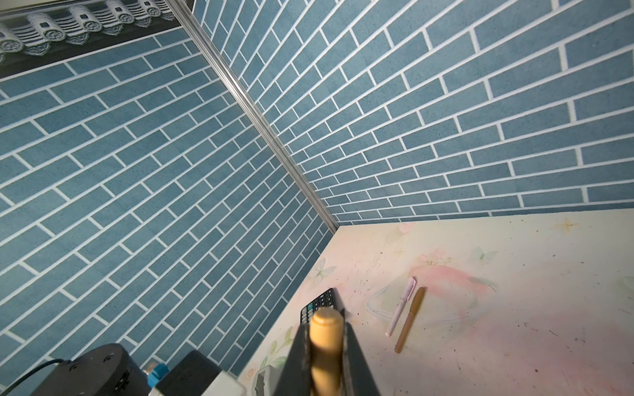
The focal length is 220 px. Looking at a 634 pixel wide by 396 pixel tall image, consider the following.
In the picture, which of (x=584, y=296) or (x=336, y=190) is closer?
(x=584, y=296)

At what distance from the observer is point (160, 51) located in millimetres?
640

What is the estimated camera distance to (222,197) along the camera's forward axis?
711 mm

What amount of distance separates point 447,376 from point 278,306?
0.571 m

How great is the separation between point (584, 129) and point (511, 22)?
201mm

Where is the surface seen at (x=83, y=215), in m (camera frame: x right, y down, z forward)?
(-0.550, 0.018, 0.512)

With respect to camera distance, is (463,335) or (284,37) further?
(284,37)

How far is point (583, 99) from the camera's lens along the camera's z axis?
13.45 inches

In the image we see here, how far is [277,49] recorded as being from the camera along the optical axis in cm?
59.3

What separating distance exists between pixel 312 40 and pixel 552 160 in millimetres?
542

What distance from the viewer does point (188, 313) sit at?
2.047ft

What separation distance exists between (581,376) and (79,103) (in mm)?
1028

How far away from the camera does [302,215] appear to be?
0.902m

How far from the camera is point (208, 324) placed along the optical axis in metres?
0.652

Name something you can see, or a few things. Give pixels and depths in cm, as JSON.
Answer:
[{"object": "pale pink pen", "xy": [401, 307], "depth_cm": 49.4}, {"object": "gold-brown cap", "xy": [326, 340], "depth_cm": 7.9}]

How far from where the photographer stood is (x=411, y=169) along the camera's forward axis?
0.591 meters

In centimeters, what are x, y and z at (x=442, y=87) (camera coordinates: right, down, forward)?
(23.5, -21.9, 43.6)

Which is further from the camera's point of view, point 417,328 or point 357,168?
point 357,168
